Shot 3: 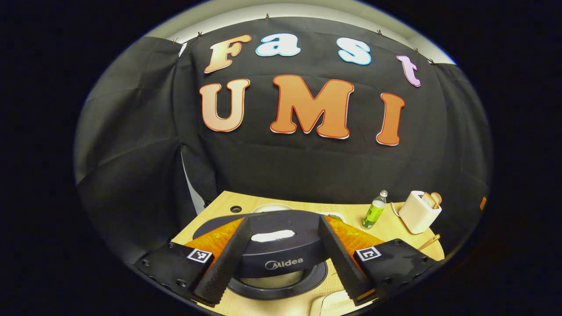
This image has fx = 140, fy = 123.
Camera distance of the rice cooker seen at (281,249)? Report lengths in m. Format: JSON {"estimate_m": 0.100}
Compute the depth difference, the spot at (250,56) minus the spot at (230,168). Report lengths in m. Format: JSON {"estimate_m": -0.287}
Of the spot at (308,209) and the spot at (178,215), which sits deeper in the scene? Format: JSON {"estimate": "spot at (178,215)"}
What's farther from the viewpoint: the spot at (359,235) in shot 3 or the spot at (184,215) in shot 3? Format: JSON {"estimate": "spot at (184,215) in shot 3"}
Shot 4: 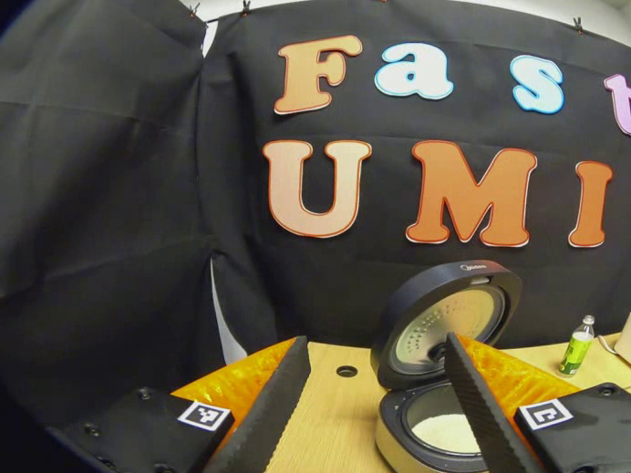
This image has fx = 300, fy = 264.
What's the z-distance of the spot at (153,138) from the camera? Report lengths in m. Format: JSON {"estimate_m": 0.736}
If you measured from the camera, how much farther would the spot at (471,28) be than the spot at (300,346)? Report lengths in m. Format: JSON {"estimate_m": 0.432}
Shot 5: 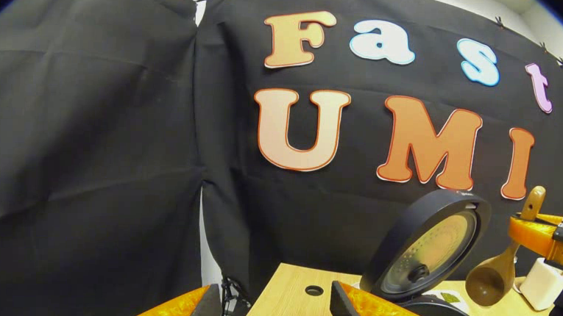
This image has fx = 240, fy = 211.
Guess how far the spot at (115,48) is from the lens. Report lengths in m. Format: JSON {"estimate_m": 0.498}
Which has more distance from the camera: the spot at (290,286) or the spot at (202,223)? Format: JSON {"estimate": "spot at (202,223)"}
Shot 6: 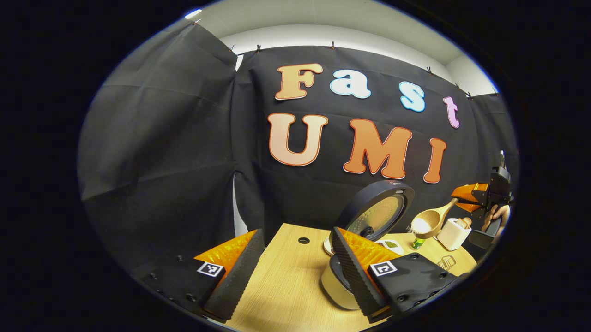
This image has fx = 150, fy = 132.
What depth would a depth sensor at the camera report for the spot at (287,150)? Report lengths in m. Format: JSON {"estimate_m": 0.808}
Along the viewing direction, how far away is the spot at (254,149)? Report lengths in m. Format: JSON {"estimate_m": 0.929}
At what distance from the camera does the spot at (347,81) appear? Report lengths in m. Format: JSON {"estimate_m": 0.647}
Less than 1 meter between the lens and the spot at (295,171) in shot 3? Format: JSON {"estimate": true}
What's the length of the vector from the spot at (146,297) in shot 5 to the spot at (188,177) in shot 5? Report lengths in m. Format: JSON {"estimate_m": 0.543}
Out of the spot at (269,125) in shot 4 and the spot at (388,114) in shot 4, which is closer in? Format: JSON {"estimate": "spot at (388,114) in shot 4"}
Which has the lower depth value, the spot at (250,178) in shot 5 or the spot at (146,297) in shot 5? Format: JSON {"estimate": "spot at (146,297) in shot 5"}
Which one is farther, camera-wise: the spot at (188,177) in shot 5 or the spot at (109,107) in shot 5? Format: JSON {"estimate": "spot at (188,177) in shot 5"}
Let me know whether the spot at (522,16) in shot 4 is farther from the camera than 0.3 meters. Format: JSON {"estimate": true}
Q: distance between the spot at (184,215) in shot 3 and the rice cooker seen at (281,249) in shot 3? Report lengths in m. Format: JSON {"estimate_m": 1.139}
